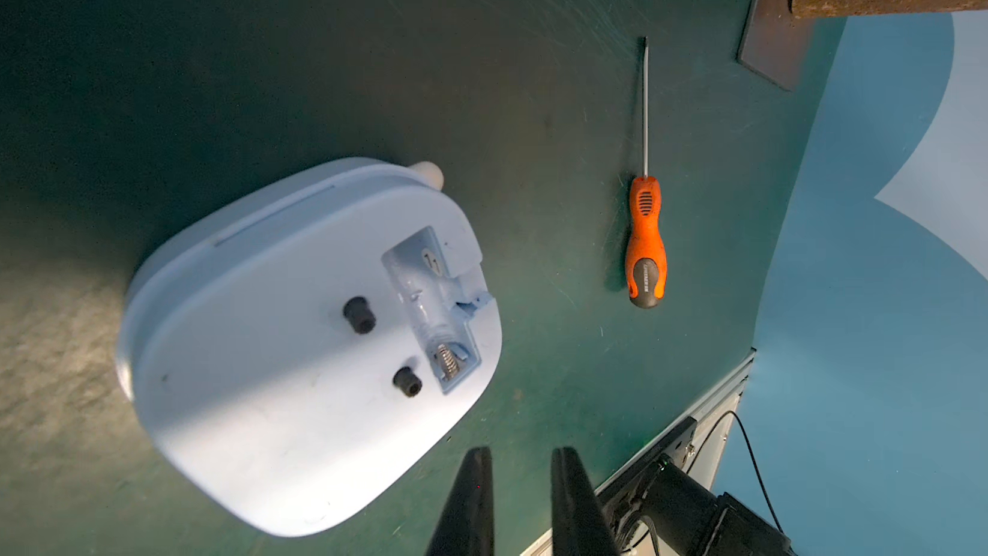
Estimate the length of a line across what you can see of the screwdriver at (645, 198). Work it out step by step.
True size ≈ 15.3 cm
Edge pixels: (645, 39), (645, 308)
Size in the image = 308 - 39 = 269 px
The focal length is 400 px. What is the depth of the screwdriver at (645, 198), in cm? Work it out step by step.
Distance from the camera = focal length * true size / size in the image = 400 * 15.3 / 269 = 22.8 cm
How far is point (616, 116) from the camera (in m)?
0.220
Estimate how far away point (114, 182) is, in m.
0.097
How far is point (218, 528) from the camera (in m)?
0.139
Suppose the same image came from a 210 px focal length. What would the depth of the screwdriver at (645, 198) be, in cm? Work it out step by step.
Distance from the camera = focal length * true size / size in the image = 210 * 15.3 / 269 = 11.9 cm
